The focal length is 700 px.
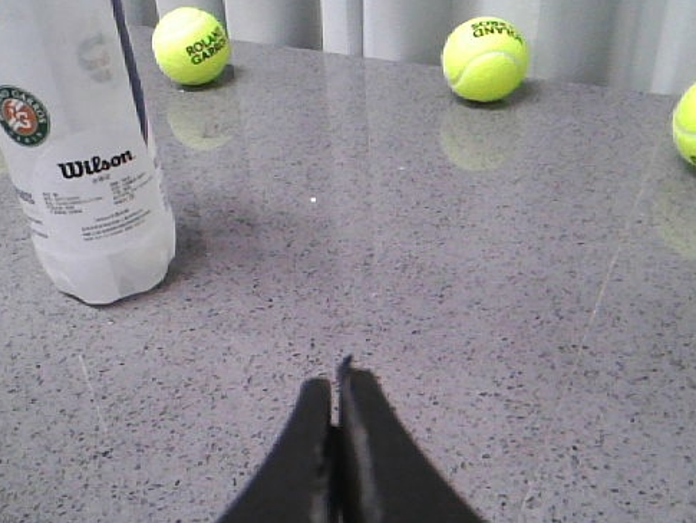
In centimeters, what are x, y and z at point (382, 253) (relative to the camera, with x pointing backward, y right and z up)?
(-42.0, 2.0, 0.5)

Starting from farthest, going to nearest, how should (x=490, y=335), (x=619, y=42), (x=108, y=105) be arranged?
(x=619, y=42)
(x=490, y=335)
(x=108, y=105)

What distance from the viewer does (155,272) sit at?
39.2 centimetres

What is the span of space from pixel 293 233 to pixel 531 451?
20.3cm

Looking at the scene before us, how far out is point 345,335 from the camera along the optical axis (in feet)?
1.187

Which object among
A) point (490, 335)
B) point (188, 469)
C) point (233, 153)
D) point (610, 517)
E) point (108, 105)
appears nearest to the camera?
point (610, 517)

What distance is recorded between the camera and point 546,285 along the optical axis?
39.0 centimetres

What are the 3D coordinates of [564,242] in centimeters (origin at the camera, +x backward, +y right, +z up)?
(-42.3, 12.8, 1.2)

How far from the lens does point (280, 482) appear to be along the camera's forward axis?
0.082m

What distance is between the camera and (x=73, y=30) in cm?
29.9

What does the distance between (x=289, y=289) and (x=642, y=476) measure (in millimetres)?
195

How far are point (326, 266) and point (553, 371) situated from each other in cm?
14.0

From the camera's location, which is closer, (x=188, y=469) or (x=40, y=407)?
(x=188, y=469)

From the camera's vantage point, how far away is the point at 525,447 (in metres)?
0.302

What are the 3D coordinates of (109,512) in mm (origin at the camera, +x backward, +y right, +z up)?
(-283, -94, -99)

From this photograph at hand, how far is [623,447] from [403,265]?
0.507 feet

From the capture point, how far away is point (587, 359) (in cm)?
34.3

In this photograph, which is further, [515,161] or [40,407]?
[515,161]

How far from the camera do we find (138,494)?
11.35 inches

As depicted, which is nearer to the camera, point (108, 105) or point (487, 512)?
point (487, 512)

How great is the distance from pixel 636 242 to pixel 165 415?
28.1 cm

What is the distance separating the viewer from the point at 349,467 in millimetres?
89

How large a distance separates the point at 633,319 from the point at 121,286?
26.8 cm
